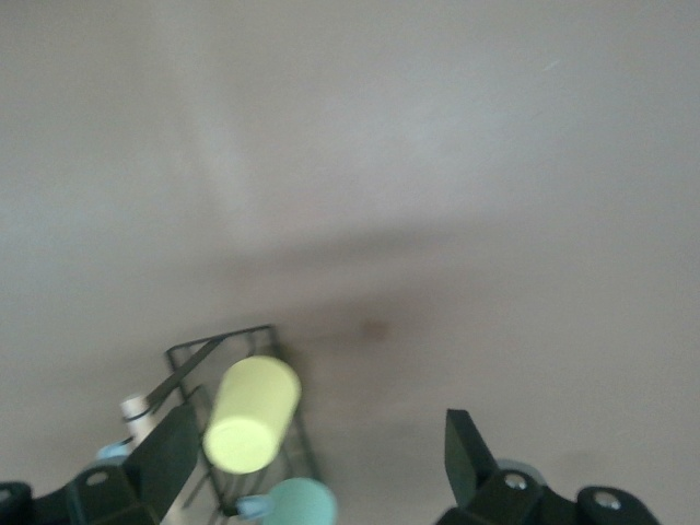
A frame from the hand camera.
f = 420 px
Relative to the camera, is the spot at pixel 423,327 nearer than the yellow cup @ 252,417? (Y/N)
=> N
How far is the spot at pixel 73,111 located from the yellow cup @ 252,417?
=> 38.6 centimeters
Based on this photo, what's the distance between the spot at pixel 423,327 and the spot at pixel 133,182?
=> 35.9 centimeters
From this vantage point, how far off is the spot at pixel 133,182?
=> 46.5 centimeters
100 centimeters — is the spot at pixel 73,111 closer than that to the camera? (Y/N)
=> Y
Checking: how far is the spot at pixel 109,259 from my camera right now?
=> 48.4 centimeters
